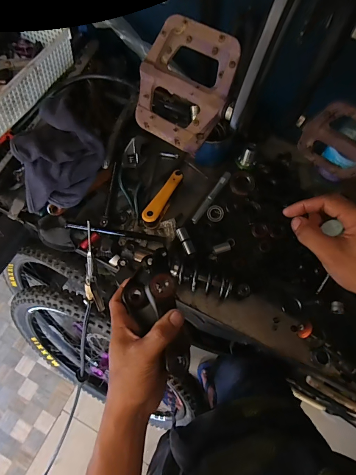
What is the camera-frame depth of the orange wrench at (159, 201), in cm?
59.3
